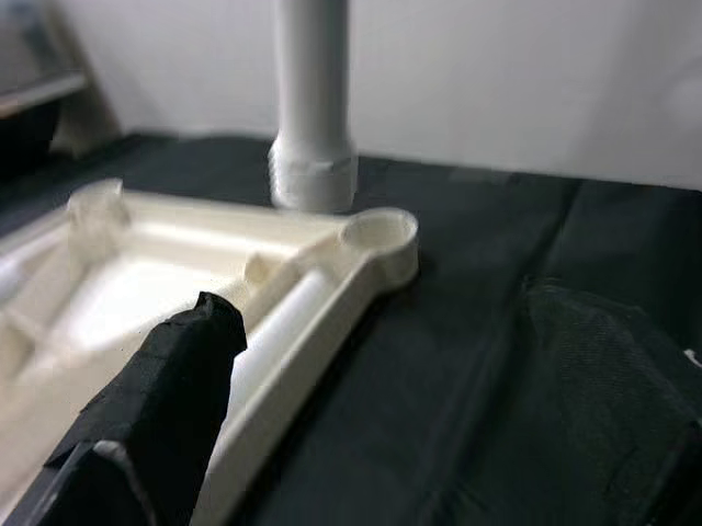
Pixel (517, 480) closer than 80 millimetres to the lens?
No.
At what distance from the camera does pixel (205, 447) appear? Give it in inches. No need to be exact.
3 inches.
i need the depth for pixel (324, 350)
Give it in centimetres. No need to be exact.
25 centimetres.
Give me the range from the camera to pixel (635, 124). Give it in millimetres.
369 millimetres.
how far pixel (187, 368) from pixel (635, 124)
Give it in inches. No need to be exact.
16 inches.
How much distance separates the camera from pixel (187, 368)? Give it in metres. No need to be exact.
0.07 metres.
